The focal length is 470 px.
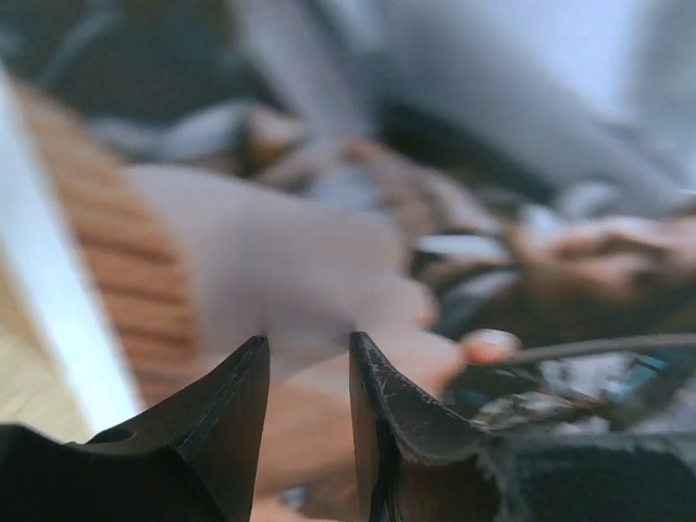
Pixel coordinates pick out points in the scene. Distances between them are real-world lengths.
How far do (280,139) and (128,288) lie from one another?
6.0 cm

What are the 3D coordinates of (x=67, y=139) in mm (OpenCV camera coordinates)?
(-69, -30, 112)

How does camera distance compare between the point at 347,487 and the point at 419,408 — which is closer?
the point at 419,408

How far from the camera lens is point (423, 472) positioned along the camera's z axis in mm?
45

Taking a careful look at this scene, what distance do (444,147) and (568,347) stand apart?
0.09 metres

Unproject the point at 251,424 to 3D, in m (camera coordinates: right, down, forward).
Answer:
(-0.022, 0.036, 0.103)

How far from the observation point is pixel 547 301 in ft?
0.52

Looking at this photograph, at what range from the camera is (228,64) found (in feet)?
0.37

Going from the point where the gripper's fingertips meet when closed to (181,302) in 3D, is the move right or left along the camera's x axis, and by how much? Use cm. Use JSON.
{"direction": "left", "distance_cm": 3.7}

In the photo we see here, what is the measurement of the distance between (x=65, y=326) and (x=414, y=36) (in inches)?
4.91

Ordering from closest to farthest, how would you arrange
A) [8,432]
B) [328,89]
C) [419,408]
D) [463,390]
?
1. [8,432]
2. [419,408]
3. [328,89]
4. [463,390]

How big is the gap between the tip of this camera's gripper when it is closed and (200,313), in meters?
0.04

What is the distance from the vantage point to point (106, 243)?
0.12 m

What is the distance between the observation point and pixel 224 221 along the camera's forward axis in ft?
0.42

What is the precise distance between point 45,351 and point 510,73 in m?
0.15

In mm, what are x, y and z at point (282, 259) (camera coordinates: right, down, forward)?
(-19, 0, 136)

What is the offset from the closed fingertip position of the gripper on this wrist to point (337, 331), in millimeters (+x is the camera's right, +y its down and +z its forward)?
(9, -4, 2)

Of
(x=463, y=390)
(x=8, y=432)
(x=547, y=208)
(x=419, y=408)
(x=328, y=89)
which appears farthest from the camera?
(x=463, y=390)

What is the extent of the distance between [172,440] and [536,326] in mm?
131

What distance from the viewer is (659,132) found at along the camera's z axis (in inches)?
5.36

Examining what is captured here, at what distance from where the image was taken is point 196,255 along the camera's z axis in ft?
0.43

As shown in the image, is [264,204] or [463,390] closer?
[264,204]

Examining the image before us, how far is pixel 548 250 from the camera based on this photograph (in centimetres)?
14.9

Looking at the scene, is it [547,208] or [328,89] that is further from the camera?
[547,208]

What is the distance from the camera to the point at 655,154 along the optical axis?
0.457 ft

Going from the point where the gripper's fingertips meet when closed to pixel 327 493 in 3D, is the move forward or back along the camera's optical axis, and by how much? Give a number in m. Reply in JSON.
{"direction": "forward", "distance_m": 0.033}

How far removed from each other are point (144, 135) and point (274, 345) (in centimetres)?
7.2
